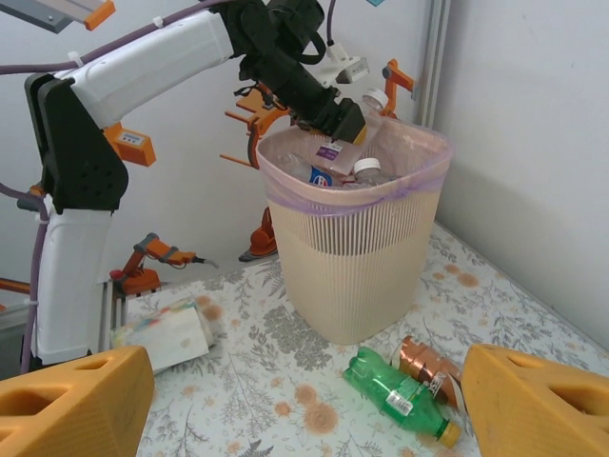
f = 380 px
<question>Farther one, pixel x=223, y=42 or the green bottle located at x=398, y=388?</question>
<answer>the green bottle located at x=398, y=388</answer>
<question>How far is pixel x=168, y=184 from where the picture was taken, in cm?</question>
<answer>72.8 centimetres</answer>
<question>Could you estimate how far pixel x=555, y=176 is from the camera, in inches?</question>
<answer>25.4 inches</answer>
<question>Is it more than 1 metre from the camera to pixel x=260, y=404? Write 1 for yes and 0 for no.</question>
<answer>0</answer>
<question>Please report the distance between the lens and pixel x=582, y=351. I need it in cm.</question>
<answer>58.7 centimetres</answer>
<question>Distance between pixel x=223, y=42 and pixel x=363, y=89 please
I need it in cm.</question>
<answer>43.2 centimetres</answer>
